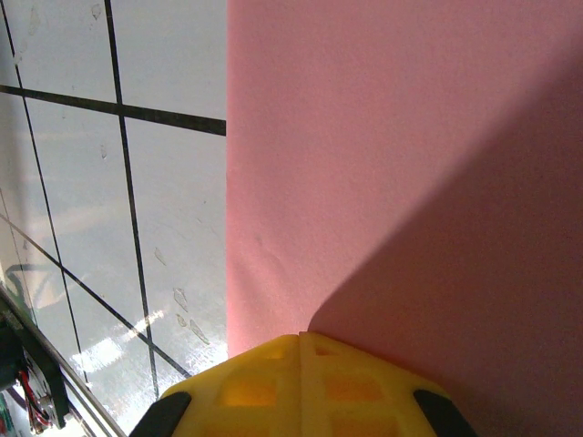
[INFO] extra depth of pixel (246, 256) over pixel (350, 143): 3.0 centimetres
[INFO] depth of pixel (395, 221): 6.8 centimetres
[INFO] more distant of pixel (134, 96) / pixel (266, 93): pixel (134, 96)
